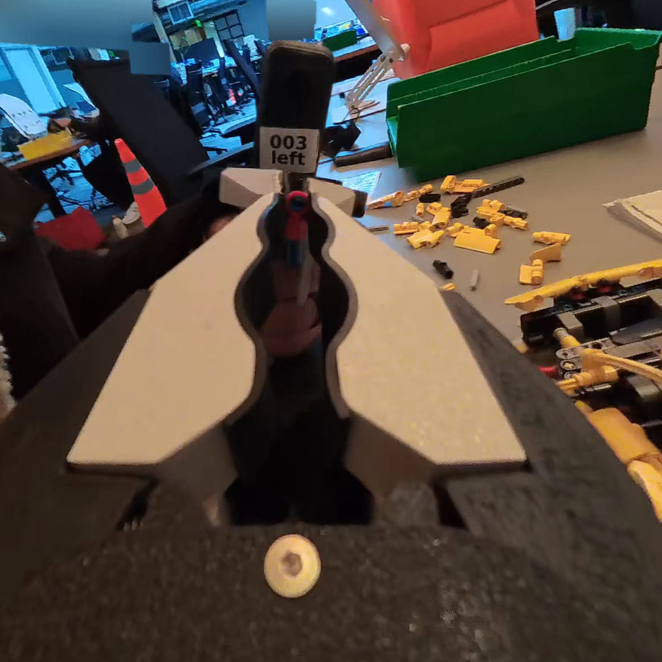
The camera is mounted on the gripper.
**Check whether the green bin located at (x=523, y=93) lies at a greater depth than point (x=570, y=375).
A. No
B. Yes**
B

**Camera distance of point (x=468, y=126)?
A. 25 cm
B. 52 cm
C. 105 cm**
B

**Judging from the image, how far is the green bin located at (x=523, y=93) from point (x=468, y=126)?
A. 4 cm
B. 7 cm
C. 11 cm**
B

